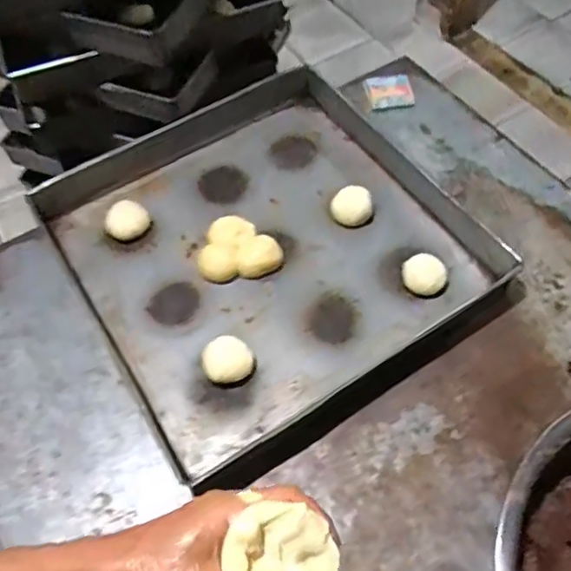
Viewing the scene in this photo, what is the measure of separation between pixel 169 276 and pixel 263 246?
0.127m

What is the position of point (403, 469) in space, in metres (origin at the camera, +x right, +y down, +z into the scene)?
(0.125, 0.194, 0.614)

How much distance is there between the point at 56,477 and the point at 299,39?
2.019 meters

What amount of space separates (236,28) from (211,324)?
51.6cm

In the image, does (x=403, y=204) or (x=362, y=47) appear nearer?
(x=403, y=204)

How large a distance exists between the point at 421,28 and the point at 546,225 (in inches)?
66.65

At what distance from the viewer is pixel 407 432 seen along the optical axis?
0.630 m

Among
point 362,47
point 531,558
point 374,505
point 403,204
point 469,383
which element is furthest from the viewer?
point 362,47

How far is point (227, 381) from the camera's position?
26.31 inches

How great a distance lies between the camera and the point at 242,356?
0.676m

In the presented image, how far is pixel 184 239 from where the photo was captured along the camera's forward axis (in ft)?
2.570

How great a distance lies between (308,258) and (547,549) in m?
0.421

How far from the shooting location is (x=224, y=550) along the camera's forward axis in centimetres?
35.1

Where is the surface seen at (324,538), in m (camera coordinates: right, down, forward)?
(0.025, 0.161, 0.370)

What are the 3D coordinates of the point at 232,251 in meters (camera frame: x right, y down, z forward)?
(-0.069, -0.044, 0.753)

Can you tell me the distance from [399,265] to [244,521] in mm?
459

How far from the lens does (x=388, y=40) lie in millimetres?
2320

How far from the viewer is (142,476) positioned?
0.622 metres

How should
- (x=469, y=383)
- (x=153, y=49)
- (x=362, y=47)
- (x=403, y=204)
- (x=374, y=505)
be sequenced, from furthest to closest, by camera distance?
1. (x=362, y=47)
2. (x=153, y=49)
3. (x=403, y=204)
4. (x=469, y=383)
5. (x=374, y=505)

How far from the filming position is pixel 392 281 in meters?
0.734

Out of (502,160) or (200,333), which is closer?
(200,333)

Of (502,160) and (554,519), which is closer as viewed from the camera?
(554,519)

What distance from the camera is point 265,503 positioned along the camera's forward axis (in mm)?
367
